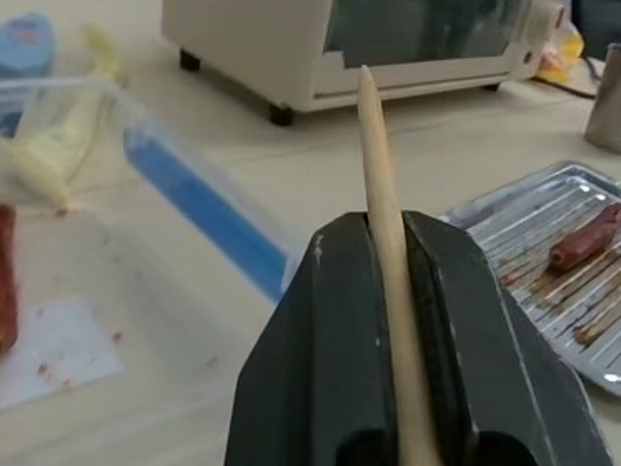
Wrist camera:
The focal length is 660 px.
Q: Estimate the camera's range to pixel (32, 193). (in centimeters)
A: about 35.3 cm
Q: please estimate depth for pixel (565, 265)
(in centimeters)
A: about 37.8 cm
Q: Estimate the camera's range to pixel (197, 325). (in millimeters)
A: about 292 mm
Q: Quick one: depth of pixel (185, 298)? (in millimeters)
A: about 306 mm
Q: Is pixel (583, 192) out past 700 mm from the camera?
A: no
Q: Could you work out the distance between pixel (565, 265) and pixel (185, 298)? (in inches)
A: about 8.5 in
